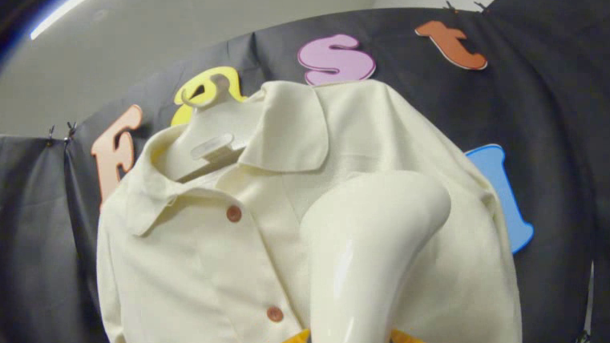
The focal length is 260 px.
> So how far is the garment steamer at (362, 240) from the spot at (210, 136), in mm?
~191 mm.
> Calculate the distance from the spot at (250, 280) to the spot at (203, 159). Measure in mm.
~128 mm.
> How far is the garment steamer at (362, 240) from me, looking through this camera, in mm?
~106 mm.
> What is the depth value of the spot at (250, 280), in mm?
~173 mm.
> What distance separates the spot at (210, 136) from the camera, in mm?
~239 mm.
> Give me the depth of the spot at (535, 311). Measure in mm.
~349 mm.
